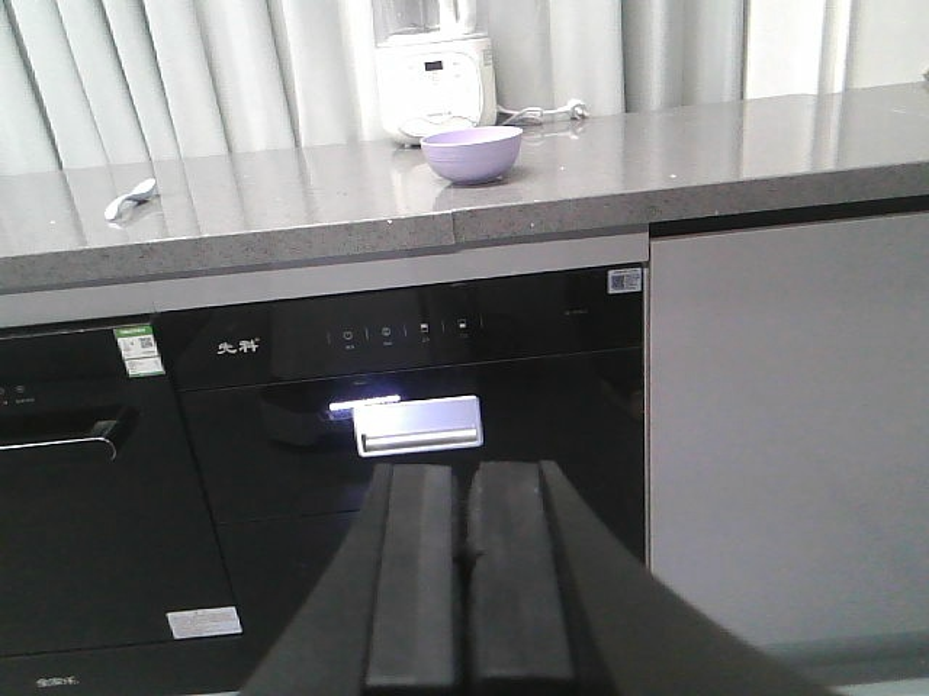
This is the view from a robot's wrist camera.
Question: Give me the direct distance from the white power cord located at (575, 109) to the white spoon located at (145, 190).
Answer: 30.5in

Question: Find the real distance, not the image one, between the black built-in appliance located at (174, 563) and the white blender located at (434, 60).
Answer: 33.9in

